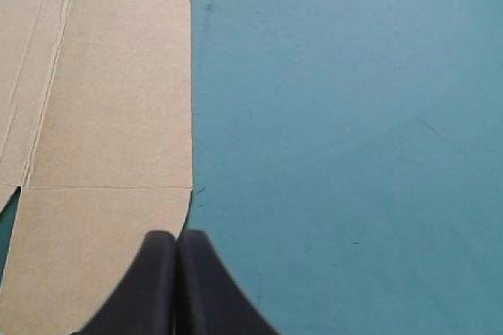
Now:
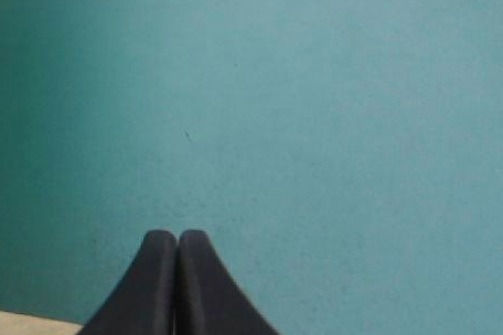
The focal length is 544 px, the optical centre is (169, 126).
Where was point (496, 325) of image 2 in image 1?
[413, 29]
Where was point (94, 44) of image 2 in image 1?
out of view
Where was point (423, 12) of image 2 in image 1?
out of view
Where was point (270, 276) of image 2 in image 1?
out of view
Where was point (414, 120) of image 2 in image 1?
out of view
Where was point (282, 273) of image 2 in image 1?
out of view
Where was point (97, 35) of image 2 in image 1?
out of view
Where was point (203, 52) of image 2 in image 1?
out of view
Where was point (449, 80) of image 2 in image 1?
out of view
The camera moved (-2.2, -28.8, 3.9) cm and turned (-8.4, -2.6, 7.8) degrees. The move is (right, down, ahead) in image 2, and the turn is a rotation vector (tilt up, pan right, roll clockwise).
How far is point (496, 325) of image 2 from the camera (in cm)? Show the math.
Match in image 1: (413, 29)
Lens distortion: small
Without the rotation = (413, 29) rotated by (8.4, 2.6, -7.8) degrees = (432, -96)
Parallax in y = -96 - 325 = -421 px
Pixels from centre = -96 - 126 = -222 px
Depth = (focal length * move down - pixels from centre * move ahead) / parallax = (544 * (-28.8) - (-222) * 3.9) / (-421) = (-15667.2 - (-865.8)) / (-421) = -14801.4 / (-421) = 35.2 cm
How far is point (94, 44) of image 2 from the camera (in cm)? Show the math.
Match in image 1: out of view, so can't triangulate
Depth by eye ≈ 54.2 cm
